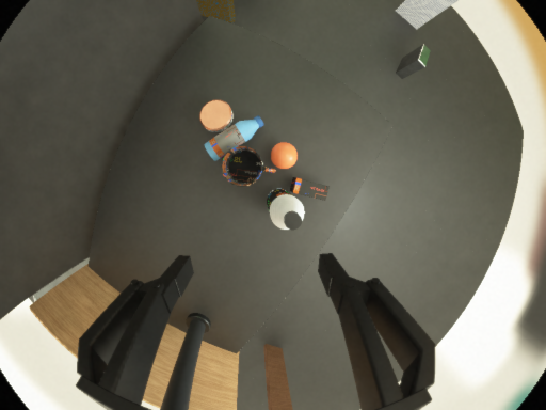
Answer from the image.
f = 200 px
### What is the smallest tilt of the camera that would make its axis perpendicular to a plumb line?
roughly 79 deg

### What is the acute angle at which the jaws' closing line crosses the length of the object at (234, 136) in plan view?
roughly 31 deg

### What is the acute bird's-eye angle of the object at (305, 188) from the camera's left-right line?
roughly 14 deg

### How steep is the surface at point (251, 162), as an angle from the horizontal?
roughly 1 deg

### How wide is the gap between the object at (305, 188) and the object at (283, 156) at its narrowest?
roughly 0.029 m

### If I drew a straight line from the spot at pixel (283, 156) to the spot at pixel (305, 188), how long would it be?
roughly 0.099 m

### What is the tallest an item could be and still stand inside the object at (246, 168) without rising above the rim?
roughly 0.091 m

